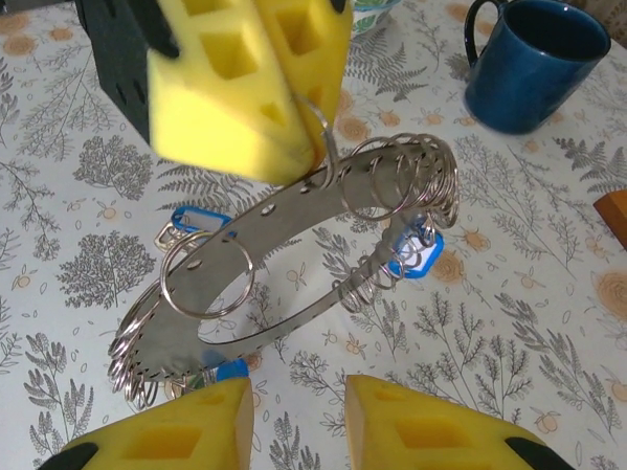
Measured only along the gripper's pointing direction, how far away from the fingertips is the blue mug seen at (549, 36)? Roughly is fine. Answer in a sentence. The forward distance from the fingertips along the approach axis to the blue mug seen at (549, 36) is 341 millimeters.
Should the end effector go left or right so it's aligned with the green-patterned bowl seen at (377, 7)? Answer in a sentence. The side of the gripper that the green-patterned bowl seen at (377, 7) is on is the right.
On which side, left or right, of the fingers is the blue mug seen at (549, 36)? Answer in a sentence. To bring the tool in line with the blue mug seen at (549, 36), nudge it right.
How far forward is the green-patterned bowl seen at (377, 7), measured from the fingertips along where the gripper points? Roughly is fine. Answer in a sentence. Only counting the approach direction, the green-patterned bowl seen at (377, 7) is forward of the fingertip plane by 366 millimeters.
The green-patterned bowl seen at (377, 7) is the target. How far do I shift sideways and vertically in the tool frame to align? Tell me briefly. Shift 79 millimeters right and 109 millimeters up.
